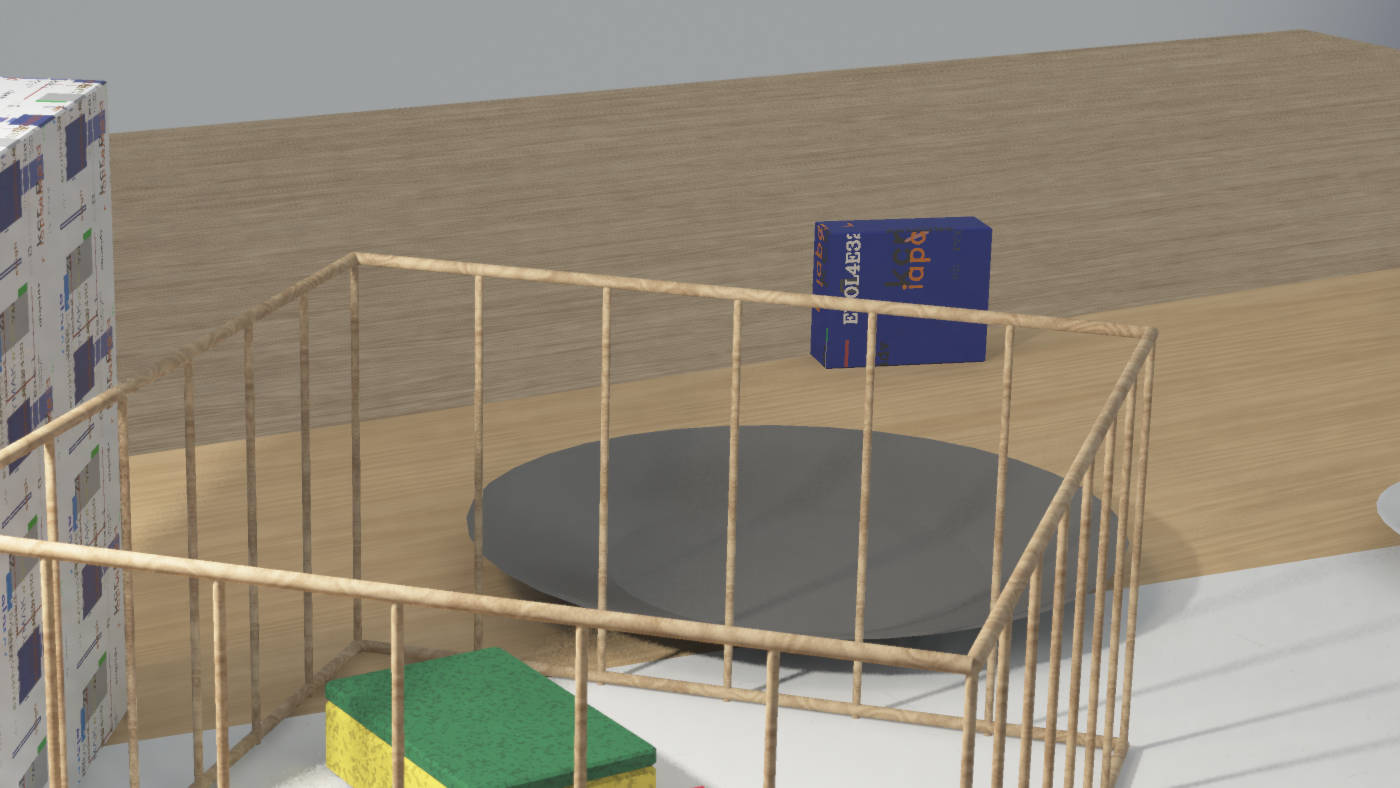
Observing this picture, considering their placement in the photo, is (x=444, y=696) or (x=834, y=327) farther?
(x=834, y=327)

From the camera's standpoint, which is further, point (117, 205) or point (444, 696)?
point (117, 205)

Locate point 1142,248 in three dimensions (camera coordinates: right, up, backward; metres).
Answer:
(0.739, 0.243, -4.854)

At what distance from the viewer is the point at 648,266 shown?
183.04 inches

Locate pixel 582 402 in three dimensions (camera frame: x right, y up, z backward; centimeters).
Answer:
(-5.7, -0.4, -140.7)

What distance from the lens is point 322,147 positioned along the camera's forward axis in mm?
5494

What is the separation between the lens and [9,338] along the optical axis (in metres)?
0.862

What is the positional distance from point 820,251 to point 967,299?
0.262ft

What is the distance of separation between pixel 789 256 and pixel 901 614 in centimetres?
362.8

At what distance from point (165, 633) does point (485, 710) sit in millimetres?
199

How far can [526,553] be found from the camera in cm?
114.7

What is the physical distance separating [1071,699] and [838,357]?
0.622 m

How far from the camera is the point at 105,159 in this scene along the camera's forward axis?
963 millimetres

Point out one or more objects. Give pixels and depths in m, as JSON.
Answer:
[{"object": "plate", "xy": [782, 529], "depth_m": 1.218}]

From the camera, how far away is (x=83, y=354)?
3.101 ft

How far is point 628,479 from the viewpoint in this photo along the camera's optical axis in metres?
1.249

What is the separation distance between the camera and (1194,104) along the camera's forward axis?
242.04 inches

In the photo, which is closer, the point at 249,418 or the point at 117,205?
the point at 249,418
